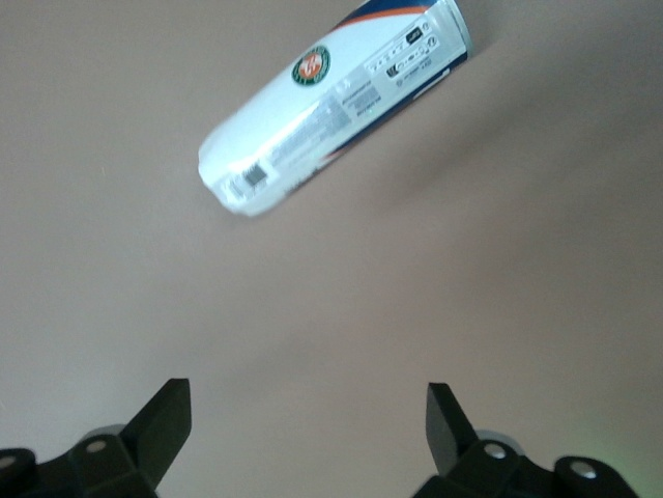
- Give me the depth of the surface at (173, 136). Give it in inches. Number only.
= 14.3
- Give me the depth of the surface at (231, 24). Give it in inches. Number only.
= 12.8
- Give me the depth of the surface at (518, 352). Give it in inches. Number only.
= 15.9
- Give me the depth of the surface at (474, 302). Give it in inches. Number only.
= 15.3
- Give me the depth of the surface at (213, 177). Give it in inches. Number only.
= 11.9
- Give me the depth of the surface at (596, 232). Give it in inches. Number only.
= 13.9
